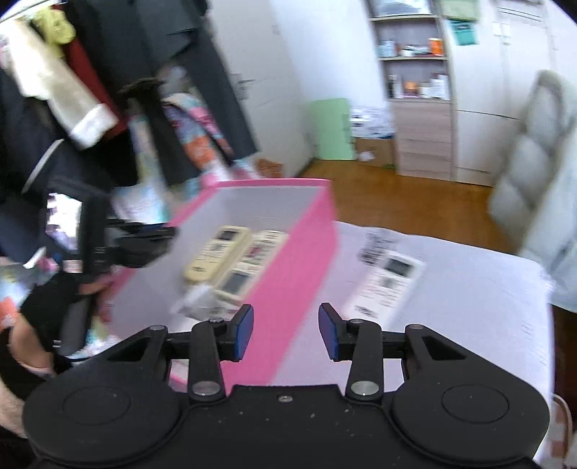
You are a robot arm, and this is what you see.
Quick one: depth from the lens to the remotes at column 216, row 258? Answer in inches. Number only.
15.6
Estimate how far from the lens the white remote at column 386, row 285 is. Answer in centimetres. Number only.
30.6
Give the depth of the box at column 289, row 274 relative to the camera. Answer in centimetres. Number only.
27.1
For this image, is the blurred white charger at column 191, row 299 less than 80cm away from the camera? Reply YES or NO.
YES
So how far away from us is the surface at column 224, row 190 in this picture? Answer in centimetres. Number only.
43.4
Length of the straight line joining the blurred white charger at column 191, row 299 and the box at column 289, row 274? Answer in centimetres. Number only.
15.3
